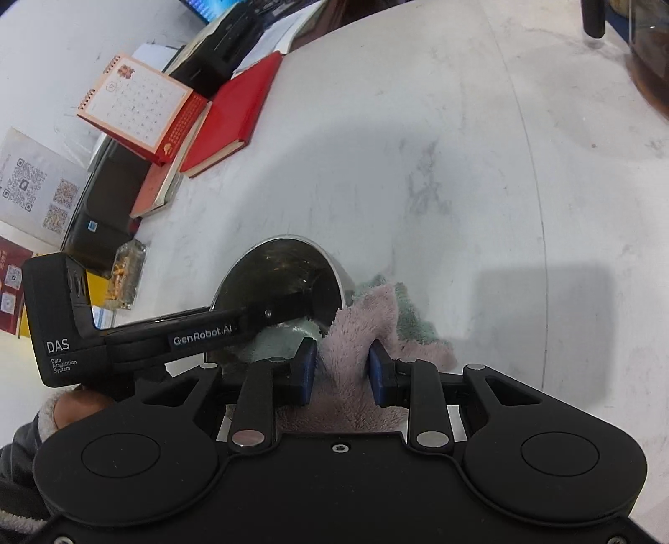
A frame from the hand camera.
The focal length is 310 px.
pixel (450, 135) z-depth (cm) = 22.9
estimated depth of pixel (514, 313) (cm) = 16.5
distance from camera to pixel (287, 55) (cm) = 48.7
closer: pixel (268, 92) or pixel (319, 125) = pixel (319, 125)
distance from camera to pixel (244, 211) (cm) = 36.0
camera-to-pixel (491, 411) distance (cm) = 6.3
